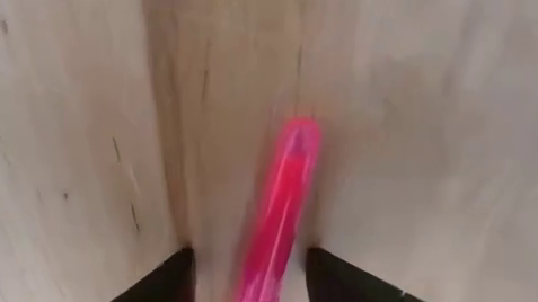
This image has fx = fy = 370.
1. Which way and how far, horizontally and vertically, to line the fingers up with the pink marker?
0.1 inches to the right, 0.6 inches up
